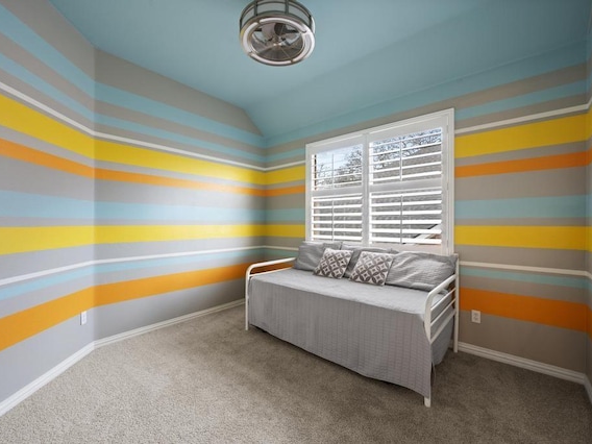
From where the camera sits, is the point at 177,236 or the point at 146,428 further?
the point at 177,236

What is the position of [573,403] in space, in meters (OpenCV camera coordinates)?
(1.80, 1.18, 1.73)

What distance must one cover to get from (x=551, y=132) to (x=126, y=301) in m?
4.06

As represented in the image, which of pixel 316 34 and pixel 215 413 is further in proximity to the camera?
pixel 316 34

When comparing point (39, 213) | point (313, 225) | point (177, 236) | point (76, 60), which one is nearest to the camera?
point (39, 213)

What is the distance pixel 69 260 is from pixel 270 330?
1.87m

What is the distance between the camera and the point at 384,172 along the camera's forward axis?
2961 millimetres

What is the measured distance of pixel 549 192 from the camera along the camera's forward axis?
81.8 inches

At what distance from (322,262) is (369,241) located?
0.60 meters

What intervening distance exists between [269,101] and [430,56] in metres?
1.92

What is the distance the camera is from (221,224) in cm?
350

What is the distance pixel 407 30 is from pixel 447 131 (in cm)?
96

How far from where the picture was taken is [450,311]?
2.36 m

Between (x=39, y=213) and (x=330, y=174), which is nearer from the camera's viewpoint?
(x=39, y=213)

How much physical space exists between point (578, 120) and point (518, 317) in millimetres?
1583

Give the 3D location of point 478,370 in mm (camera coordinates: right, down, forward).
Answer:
(1455, 1183, 2109)

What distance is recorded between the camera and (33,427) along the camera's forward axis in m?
1.48

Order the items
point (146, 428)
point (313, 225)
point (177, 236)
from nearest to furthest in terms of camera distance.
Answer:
point (146, 428)
point (177, 236)
point (313, 225)

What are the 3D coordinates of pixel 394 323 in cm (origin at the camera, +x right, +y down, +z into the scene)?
(69, 72, 186)

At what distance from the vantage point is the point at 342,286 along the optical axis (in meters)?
2.52

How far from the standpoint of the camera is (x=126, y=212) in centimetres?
262

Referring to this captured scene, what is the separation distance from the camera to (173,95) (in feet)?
9.86

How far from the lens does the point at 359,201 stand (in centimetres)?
318
